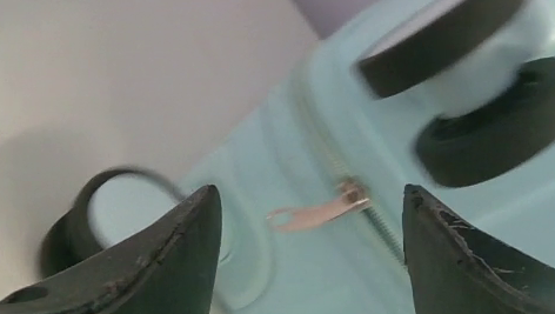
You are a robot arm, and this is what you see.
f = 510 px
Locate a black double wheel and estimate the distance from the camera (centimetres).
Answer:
(503, 117), 14.0 cm
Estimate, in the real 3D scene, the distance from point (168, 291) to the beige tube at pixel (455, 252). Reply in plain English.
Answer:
This image doesn't seem to have a beige tube in it.
